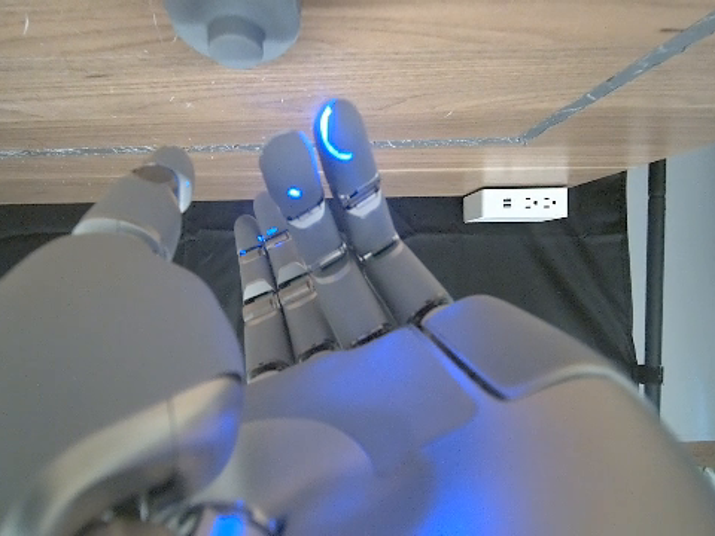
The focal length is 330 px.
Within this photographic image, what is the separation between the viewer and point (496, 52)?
0.219 metres

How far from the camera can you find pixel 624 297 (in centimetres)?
61.5

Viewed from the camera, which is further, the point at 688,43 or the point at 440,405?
the point at 688,43

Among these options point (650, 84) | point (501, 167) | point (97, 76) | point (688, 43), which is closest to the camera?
point (97, 76)

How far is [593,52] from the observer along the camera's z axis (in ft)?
0.755

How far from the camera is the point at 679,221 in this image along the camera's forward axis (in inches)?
61.73

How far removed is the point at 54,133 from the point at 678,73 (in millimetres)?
490

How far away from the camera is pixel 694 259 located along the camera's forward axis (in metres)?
1.574

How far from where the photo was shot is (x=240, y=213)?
0.586 m

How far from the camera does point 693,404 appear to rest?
1583 millimetres

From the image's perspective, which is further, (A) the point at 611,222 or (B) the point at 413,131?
(A) the point at 611,222

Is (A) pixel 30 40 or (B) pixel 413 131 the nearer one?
(A) pixel 30 40

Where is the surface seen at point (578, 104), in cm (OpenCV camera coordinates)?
(17.4, -12.0, 30.1)

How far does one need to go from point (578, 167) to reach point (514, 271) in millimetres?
205

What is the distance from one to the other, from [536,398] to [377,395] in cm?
2.7

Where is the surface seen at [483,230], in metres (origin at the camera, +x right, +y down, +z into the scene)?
(0.222, -0.062, 0.648)

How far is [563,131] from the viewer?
14.09 inches

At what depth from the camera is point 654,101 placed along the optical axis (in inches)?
12.12

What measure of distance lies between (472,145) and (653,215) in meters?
0.390

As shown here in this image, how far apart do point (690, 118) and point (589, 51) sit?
19.7 centimetres

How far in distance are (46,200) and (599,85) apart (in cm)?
73.9

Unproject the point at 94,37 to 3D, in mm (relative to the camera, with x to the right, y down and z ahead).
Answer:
(-143, -115, 165)

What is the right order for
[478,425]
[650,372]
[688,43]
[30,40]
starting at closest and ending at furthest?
[478,425], [30,40], [688,43], [650,372]
